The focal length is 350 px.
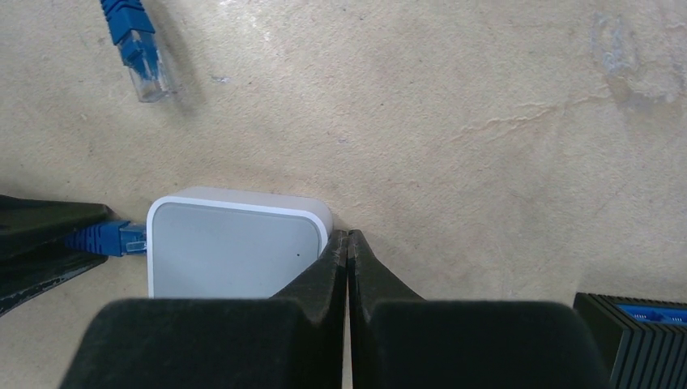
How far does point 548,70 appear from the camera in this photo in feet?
0.44

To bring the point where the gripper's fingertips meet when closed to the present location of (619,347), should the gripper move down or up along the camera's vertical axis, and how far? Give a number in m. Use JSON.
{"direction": "down", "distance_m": 0.029}

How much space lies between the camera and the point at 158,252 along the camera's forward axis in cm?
13.5

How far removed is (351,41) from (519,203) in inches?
3.74

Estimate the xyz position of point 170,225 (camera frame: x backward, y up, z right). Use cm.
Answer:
(-13.2, -1.0, -6.8)

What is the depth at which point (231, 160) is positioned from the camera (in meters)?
0.15

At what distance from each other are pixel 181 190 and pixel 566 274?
16.8 centimetres

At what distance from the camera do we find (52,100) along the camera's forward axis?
0.479 feet

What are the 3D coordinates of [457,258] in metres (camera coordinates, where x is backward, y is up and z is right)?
(-0.153, -0.026, 0.047)

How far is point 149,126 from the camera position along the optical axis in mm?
147

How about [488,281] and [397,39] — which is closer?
[397,39]

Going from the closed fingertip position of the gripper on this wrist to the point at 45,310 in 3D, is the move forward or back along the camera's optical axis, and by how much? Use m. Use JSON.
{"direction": "forward", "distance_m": 0.020}

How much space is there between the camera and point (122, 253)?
0.469 feet

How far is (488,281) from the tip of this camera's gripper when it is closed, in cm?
6.5

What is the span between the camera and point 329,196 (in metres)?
0.15

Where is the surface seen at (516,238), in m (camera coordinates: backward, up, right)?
(-0.150, -0.017, 0.071)

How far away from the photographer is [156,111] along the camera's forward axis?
0.476ft

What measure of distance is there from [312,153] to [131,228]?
81 millimetres

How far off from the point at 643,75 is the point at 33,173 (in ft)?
0.84

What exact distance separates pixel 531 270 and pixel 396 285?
0.09 metres

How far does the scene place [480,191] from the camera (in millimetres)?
147

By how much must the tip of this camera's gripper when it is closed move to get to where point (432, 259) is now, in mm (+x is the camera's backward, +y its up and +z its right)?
(-6, 0, 38)

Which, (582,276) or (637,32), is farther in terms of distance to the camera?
(582,276)
